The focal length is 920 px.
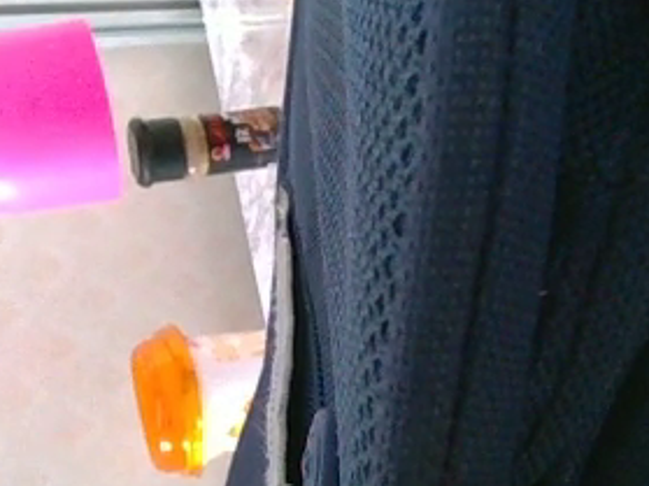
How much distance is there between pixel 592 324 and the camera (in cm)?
7.7

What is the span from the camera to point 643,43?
0.233 feet

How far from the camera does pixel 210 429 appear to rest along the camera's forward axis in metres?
0.555

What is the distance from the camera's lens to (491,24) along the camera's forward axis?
0.202ft

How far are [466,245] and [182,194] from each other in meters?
0.748

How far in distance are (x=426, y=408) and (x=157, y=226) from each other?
736 millimetres

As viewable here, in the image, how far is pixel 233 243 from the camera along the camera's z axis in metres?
0.801

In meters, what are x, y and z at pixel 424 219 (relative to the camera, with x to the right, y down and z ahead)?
(0.007, -0.002, 0.063)

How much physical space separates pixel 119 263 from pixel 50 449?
0.157 meters

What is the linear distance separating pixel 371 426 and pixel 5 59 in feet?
1.207

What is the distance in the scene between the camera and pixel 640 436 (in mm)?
89

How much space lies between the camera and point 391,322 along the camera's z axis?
6.5 cm

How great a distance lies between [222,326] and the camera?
78.1 cm

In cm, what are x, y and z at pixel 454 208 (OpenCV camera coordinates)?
(0.9, -0.2, 6.3)

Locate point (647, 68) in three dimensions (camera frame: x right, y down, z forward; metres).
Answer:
(0.026, -0.014, 0.071)

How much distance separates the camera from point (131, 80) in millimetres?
807

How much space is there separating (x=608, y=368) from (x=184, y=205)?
0.731 meters

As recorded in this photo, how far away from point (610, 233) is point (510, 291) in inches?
0.65
